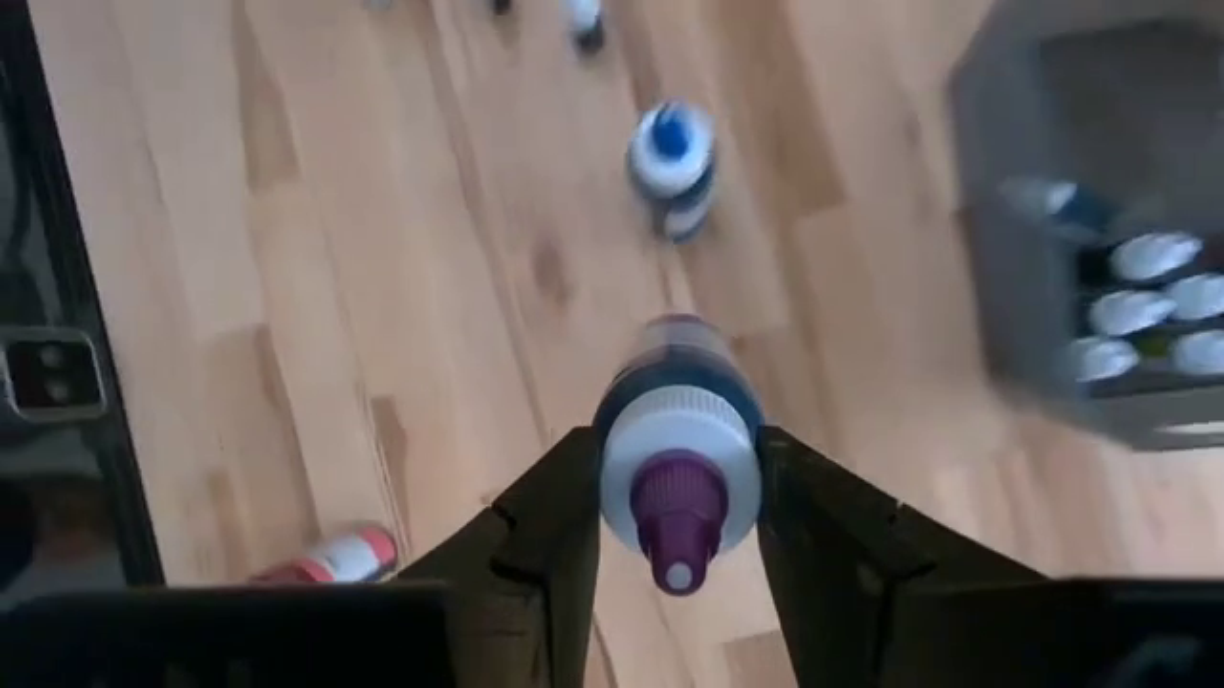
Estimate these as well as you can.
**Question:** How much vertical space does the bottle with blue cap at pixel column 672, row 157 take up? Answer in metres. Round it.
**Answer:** 0.10

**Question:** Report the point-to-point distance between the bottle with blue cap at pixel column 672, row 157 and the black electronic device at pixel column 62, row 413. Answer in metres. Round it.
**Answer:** 0.33

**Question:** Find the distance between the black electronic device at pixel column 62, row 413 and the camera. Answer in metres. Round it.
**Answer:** 0.31

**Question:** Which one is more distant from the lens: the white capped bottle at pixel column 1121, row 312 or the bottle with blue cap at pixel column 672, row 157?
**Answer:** white capped bottle

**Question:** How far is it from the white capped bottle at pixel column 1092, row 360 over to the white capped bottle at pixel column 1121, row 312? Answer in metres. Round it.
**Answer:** 0.02

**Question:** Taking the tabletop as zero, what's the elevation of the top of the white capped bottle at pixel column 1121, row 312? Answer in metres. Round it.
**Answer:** 0.04

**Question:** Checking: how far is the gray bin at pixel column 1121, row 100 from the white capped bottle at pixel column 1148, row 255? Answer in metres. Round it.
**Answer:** 0.09

